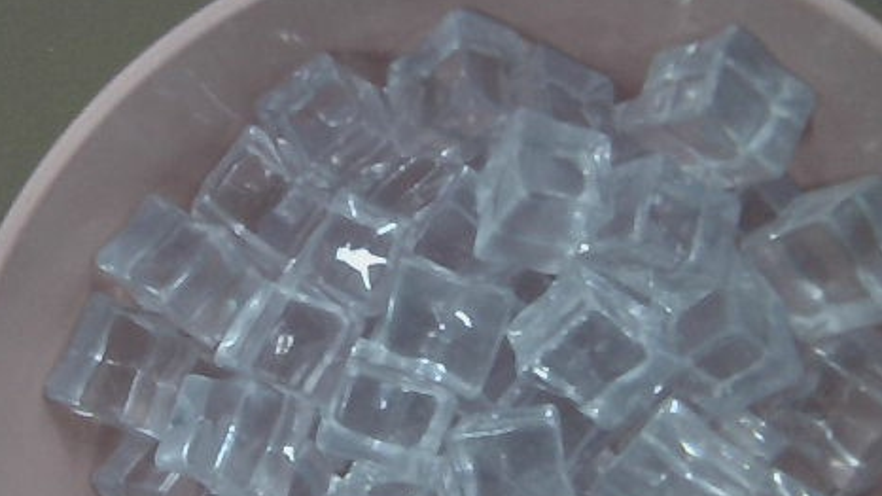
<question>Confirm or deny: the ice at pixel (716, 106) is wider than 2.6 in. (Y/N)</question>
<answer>N</answer>
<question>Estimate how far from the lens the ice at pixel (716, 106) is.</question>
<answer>16.1 cm</answer>
